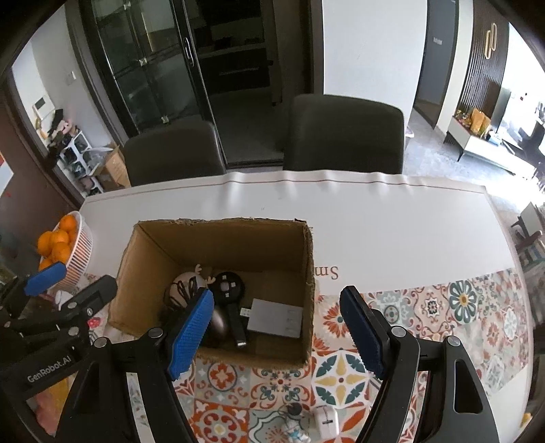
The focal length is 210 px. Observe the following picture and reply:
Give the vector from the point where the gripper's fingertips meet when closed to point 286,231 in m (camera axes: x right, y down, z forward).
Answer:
(0.011, -0.040, 0.108)

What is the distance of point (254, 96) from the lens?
2423 mm

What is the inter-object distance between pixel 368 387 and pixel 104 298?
13.69 inches

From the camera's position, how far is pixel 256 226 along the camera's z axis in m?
0.23

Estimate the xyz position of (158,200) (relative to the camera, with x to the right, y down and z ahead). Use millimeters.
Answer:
(-310, -90, 487)

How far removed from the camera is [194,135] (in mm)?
482

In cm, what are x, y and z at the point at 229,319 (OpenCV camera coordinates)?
(-6.7, 12.4, 28.5)

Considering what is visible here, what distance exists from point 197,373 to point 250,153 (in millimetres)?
1677

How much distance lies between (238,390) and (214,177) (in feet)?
1.54

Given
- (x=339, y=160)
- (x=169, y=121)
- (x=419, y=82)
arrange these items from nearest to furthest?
(x=339, y=160)
(x=169, y=121)
(x=419, y=82)

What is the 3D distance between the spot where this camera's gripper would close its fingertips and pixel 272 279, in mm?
210

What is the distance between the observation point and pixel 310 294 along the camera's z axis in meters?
0.19

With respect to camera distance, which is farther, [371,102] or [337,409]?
[371,102]

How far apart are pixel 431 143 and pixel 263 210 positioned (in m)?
2.42

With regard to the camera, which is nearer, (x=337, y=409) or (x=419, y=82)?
(x=337, y=409)

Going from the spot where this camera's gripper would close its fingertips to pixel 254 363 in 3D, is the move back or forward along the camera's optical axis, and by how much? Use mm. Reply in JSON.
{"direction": "forward", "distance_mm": 26}

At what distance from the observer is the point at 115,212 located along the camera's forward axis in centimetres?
48.8

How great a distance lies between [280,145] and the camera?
1.61 metres

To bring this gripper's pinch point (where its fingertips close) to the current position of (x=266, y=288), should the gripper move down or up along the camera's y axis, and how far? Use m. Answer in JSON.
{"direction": "down", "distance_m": 0.049}

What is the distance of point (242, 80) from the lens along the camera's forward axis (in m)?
2.41

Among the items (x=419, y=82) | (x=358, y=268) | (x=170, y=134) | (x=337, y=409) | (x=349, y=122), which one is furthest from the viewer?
(x=419, y=82)

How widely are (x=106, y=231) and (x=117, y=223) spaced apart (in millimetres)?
46

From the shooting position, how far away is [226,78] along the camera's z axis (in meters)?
2.37

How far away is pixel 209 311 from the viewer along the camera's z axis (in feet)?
0.36

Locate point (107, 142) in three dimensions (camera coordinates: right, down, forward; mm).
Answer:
(-1381, -754, 1178)

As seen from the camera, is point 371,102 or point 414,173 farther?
point 414,173

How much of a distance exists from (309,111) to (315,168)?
7.28 inches
